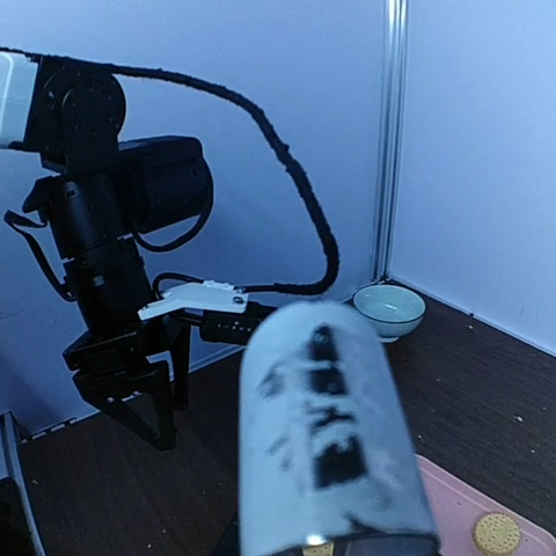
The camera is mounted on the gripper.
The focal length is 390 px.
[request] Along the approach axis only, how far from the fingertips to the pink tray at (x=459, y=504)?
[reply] 152 mm.
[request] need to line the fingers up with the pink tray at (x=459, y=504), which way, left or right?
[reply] Right.
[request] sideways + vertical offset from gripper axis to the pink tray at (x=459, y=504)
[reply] Right by 142 mm; down by 260 mm.
